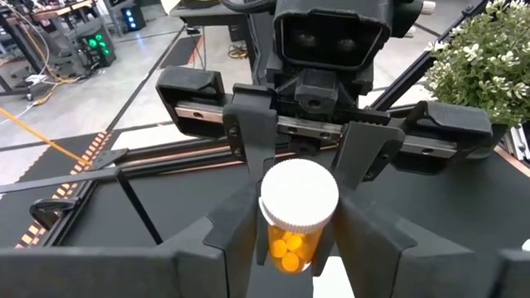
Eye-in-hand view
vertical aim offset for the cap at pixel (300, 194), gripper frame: 11 mm up
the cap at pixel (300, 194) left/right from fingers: 1 mm to the right
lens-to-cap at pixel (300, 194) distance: 91 mm
